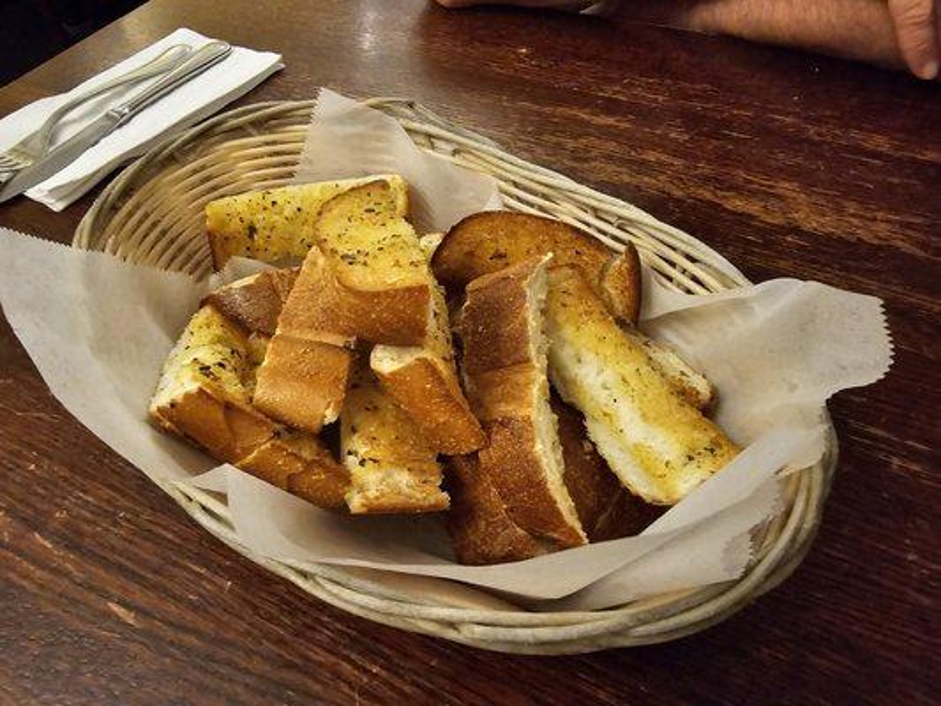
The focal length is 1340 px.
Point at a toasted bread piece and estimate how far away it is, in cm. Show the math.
Pixel: (518, 401)
Endpoints: (493, 274), (542, 535)
Span in pixels = √((542 - 493)² + (535 - 274)²) = 266 px
Actual span ≈ 8.7 cm
Distance from the camera = focal length × actual span / span in pixels = 1340 × 8.7 / 266 = 43.8 cm
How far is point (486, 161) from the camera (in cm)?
53.9
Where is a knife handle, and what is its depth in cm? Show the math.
Pixel: (172, 80)
Endpoints: (115, 124), (228, 45)
Span in pixels = √((228 - 115)² + (124 - 45)²) = 138 px
Actual span ≈ 6.5 cm
Distance from the camera = focal length × actual span / span in pixels = 1340 × 6.5 / 138 = 63.1 cm
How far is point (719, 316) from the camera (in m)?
0.475
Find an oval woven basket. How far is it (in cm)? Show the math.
Pixel: (535, 189)
Endpoints: (165, 142), (737, 608)
Span in pixels = √((737 - 165)² + (608 - 142)²) = 738 px
Actual span ≈ 28.0 cm
Distance from the camera = focal length × actual span / span in pixels = 1340 × 28.0 / 738 = 50.8 cm
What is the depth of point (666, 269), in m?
0.500
